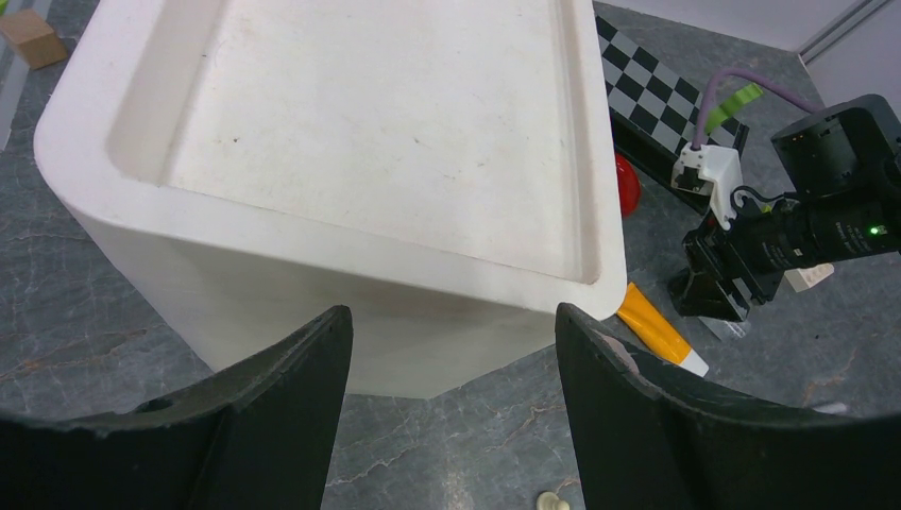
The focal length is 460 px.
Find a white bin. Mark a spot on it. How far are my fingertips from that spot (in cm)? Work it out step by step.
Where the fingertips would meet: pixel (451, 314), depth ≈ 14.9 cm
White bin: pixel (310, 154), depth ≈ 17.7 cm
Ahead = object depth - fingertip depth = 17.7 - 14.9 = 2.8 cm
Right of the fingertips ≈ -5.5 cm
Down from the fingertips ≈ -5.8 cm
Total distance = √(ahead² + right² + down²) = √(2.8² + (-5.5)² + (-5.8)²) = 8.5 cm
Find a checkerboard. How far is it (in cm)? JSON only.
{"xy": [651, 96], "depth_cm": 59.2}
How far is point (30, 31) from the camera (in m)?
0.382
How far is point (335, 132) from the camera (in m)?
0.184
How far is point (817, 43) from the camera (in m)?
0.847
